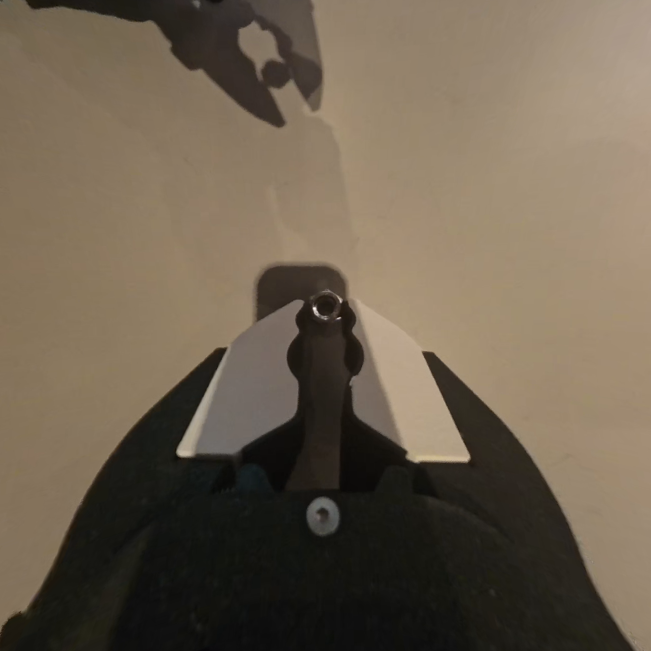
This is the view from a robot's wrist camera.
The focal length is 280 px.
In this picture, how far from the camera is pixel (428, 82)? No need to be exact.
Around 6 in.
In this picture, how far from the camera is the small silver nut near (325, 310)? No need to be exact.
Around 6 in.
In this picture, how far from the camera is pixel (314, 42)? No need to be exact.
Around 7 in.
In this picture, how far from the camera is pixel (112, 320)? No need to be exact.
Around 6 in.
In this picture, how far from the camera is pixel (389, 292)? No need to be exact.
Around 6 in.
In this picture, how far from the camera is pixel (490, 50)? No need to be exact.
Around 6 in.
